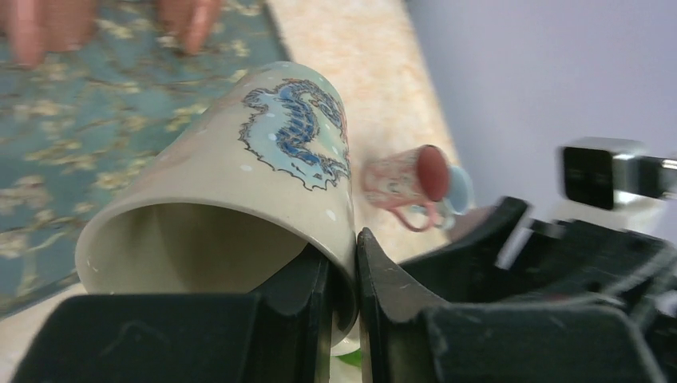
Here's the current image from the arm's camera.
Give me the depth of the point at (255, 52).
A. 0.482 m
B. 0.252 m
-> A
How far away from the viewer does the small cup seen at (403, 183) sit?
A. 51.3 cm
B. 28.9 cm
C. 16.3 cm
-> A
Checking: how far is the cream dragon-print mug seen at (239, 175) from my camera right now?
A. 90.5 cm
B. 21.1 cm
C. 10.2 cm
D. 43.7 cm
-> C
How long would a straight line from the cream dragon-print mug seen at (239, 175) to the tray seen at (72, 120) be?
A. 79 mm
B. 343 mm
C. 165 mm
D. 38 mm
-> B
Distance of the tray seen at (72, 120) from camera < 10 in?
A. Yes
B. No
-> B
